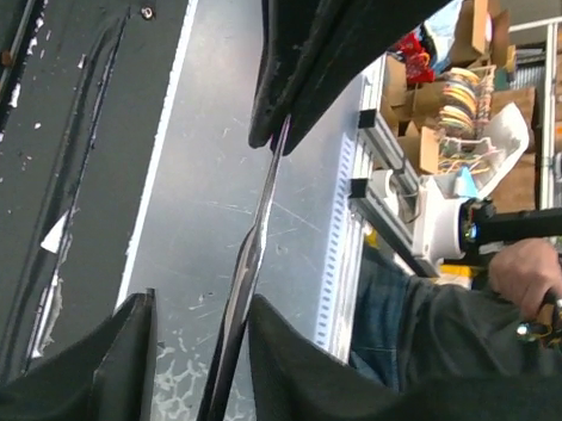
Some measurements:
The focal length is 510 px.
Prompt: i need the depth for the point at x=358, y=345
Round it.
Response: 94 centimeters

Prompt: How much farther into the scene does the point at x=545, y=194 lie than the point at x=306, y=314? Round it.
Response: 336 centimeters

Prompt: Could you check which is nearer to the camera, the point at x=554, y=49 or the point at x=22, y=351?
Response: The point at x=22, y=351

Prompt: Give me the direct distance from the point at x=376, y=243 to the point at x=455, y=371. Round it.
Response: 25 centimeters

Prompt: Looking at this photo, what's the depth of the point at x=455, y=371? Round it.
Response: 91 centimeters

